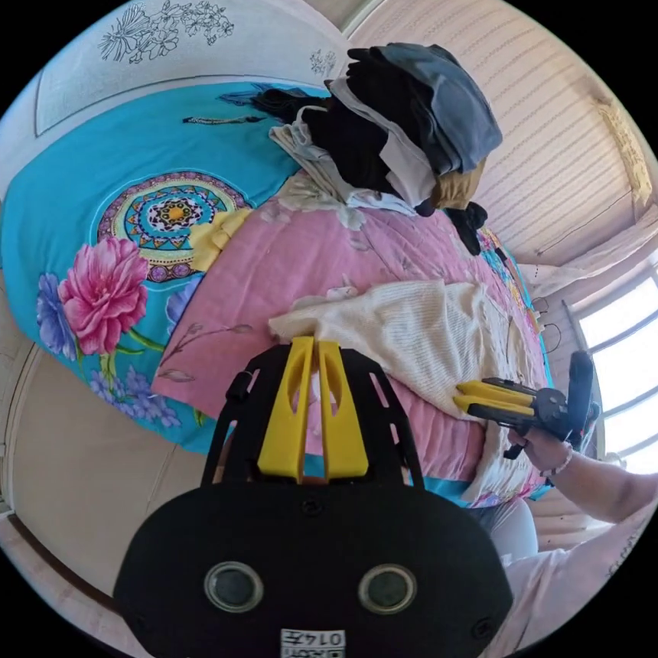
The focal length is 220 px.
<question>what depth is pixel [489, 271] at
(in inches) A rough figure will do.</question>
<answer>34 inches</answer>
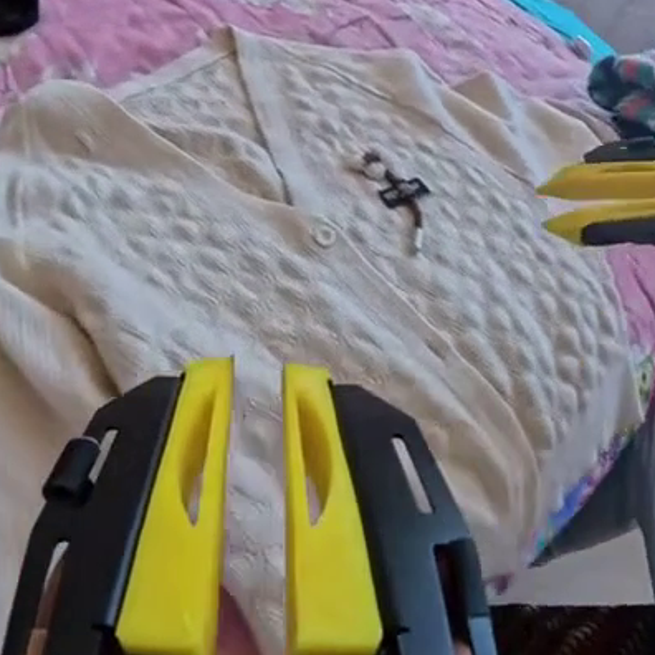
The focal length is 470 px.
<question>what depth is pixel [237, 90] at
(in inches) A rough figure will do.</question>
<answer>21 inches</answer>
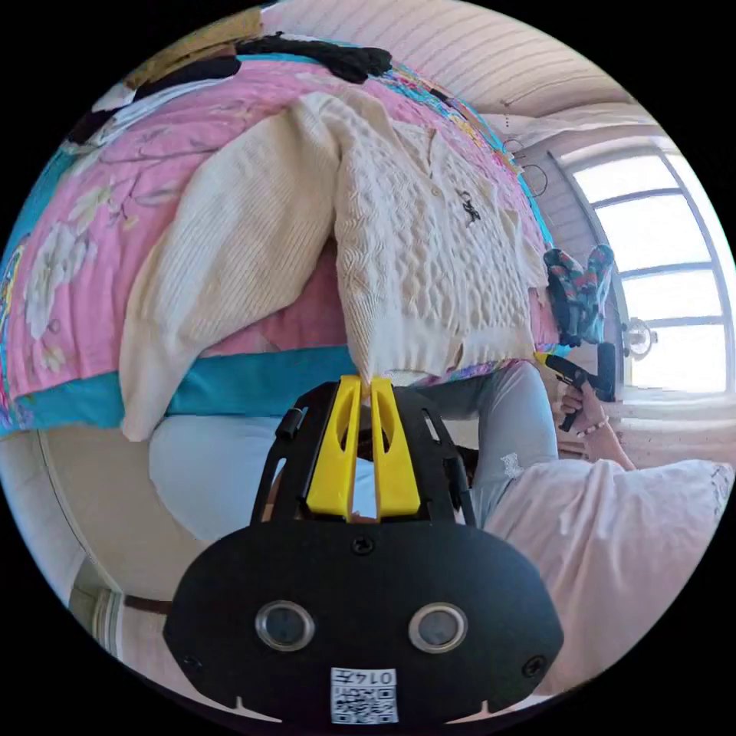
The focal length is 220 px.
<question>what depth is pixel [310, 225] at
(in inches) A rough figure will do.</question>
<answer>8 inches</answer>
